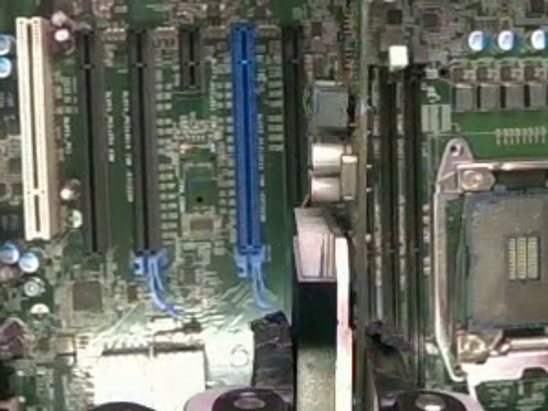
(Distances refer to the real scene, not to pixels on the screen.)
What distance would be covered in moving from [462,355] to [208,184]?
5.03 inches

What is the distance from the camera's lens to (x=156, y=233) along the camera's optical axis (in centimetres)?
29.6

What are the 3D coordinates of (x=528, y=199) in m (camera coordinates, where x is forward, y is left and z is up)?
(0.303, -0.107, 0.003)

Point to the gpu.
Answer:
(339,226)

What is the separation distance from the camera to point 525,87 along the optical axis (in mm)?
293

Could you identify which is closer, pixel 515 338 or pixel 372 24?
pixel 372 24

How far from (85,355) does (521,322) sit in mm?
182

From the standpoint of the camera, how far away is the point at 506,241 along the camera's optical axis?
12.01 inches

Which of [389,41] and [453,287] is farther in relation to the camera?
[453,287]

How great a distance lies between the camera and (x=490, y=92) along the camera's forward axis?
0.954 ft

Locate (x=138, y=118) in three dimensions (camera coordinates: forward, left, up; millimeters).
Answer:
(287, 54, 35)

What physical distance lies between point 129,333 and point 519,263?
0.543ft

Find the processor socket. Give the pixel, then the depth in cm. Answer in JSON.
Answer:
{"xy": [521, 261], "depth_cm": 30.7}

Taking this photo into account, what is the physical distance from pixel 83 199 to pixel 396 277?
132mm

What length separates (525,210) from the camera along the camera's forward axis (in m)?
0.303

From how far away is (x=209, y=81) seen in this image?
0.290 m

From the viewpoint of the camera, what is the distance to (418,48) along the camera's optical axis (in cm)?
27.7

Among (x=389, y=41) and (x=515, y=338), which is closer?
(x=389, y=41)

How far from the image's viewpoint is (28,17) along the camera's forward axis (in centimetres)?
28.3
